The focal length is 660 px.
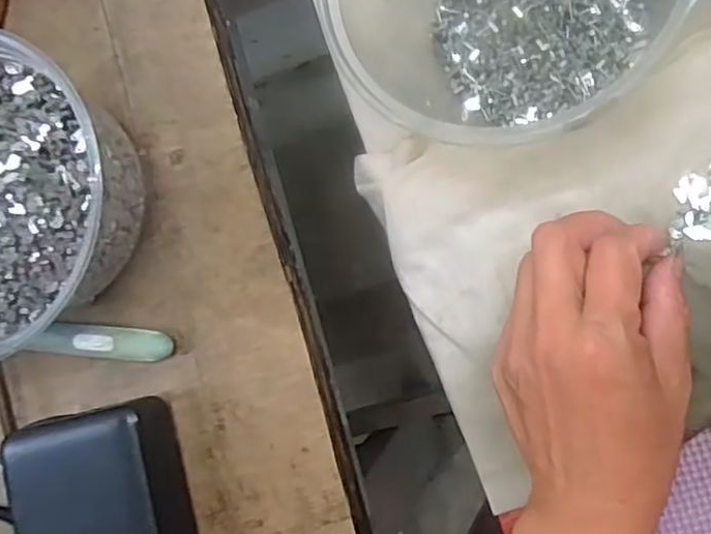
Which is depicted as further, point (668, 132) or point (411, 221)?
point (411, 221)

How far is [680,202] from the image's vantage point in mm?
263

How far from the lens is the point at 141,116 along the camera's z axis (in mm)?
338

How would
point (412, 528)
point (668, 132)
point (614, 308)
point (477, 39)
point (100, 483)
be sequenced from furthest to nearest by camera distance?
point (412, 528)
point (100, 483)
point (477, 39)
point (668, 132)
point (614, 308)

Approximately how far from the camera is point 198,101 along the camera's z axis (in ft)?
1.07

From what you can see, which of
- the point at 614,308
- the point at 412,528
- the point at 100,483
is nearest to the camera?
the point at 614,308

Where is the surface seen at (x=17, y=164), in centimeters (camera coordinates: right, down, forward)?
(-13.1, -4.3, 29.5)

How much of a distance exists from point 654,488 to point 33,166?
273 mm

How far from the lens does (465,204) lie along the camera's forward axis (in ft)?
1.00

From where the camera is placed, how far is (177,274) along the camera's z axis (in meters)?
0.33

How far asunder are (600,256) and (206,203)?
0.19 metres

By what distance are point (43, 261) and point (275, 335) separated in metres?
0.10

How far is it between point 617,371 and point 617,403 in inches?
0.49

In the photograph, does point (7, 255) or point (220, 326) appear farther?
point (220, 326)

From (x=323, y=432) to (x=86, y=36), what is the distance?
0.22m

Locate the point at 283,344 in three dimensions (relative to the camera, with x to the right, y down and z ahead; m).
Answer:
(-0.029, 0.033, 0.314)

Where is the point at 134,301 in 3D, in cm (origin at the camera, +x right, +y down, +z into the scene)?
(-10.1, 1.4, 34.6)

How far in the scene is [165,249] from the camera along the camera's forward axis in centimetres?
33.7

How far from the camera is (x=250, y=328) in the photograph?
0.32 m

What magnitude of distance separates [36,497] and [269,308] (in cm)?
13.2

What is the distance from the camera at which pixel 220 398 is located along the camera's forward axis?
0.33 metres

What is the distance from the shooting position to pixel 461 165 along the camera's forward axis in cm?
30.3
